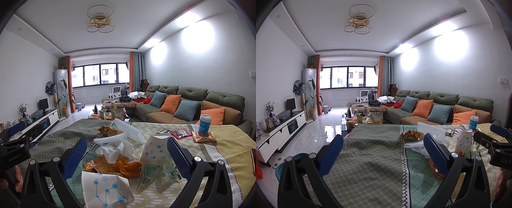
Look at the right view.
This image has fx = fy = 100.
Which one's further back, the bare green tablecloth at (x=367, y=160) or point (x=336, y=83)? point (x=336, y=83)
Which one's further back, point (x=372, y=117) or point (x=443, y=112)? point (x=443, y=112)
Which one's further back, point (x=305, y=147) or point (x=373, y=49)? point (x=373, y=49)
Calculate the distance from the bare green tablecloth at (x=367, y=160) to point (x=305, y=147). Use m. 1.74
Is point (x=375, y=51) less than 7 meters away from where the picture was taken? Return a boolean. True
distance from camera to point (x=359, y=52)? Use m. 3.27
